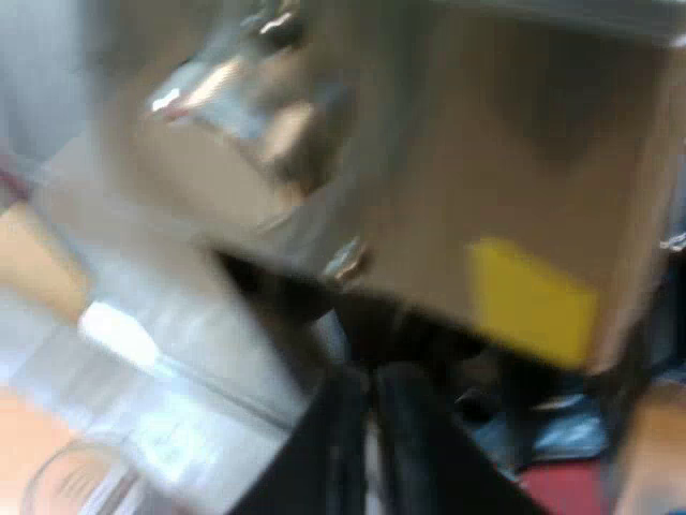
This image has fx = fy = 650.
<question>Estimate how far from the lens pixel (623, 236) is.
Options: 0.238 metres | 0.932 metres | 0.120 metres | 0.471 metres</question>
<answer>0.120 metres</answer>
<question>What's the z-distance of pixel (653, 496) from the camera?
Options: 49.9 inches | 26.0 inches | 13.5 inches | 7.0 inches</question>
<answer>13.5 inches</answer>
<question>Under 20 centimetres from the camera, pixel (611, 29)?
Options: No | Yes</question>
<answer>Yes</answer>
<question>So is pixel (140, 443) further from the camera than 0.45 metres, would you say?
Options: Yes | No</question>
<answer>No</answer>
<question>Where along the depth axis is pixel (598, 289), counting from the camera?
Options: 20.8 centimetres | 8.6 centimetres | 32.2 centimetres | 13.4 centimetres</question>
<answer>13.4 centimetres</answer>
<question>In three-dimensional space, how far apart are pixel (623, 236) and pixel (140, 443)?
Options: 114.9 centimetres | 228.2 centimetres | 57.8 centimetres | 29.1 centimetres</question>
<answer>29.1 centimetres</answer>
